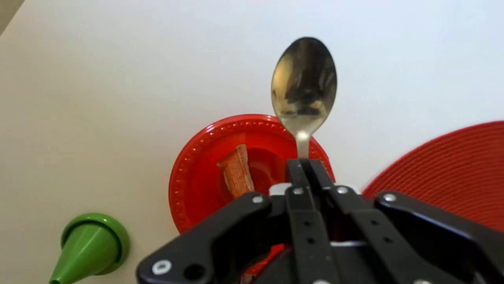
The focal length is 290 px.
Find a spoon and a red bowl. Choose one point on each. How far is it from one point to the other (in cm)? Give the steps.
Spoon: pixel (304, 89), depth ≈ 16.5 cm
Red bowl: pixel (201, 185), depth ≈ 27.0 cm
Offset in the image plane ≈ 10.5 cm
Depth offset = 27.0 - 16.5 = 10.5 cm
Straight-line distance = √(offset in the image plane² + depth offset²) = √(10.5² + 10.5²) = 14.8 cm
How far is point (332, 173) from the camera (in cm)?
24.5
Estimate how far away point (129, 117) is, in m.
0.29
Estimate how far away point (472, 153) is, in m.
0.28
